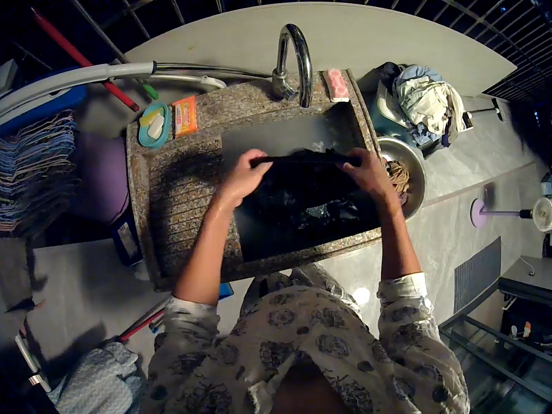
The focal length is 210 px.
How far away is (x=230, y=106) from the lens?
60.7cm

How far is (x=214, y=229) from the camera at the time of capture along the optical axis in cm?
35.8

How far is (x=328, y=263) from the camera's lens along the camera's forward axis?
145.3 centimetres

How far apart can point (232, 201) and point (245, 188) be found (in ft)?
0.110

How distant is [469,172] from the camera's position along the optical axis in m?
1.043

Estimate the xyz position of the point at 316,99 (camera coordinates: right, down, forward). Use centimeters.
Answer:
(12.3, -34.3, 60.7)

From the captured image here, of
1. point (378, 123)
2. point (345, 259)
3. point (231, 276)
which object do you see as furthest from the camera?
point (345, 259)

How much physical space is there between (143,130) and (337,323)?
0.741 metres

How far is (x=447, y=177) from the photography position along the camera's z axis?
1.030 m

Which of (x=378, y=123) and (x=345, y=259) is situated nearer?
(x=378, y=123)

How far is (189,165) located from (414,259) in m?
0.722

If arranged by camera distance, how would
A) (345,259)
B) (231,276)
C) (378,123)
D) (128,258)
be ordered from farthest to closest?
1. (345,259)
2. (378,123)
3. (128,258)
4. (231,276)

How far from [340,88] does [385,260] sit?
524mm

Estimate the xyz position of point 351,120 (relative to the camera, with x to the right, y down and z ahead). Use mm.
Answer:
(284, -332, 727)

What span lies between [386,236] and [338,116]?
543 mm

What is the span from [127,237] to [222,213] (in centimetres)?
59.0

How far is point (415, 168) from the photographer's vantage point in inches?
37.06

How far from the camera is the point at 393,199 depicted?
0.352 m

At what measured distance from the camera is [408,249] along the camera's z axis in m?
0.341

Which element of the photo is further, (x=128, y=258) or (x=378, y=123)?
(x=378, y=123)

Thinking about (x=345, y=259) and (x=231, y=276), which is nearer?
(x=231, y=276)

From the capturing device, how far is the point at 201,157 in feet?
2.329

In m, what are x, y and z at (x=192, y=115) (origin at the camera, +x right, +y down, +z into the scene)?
(-0.260, -0.281, 0.577)
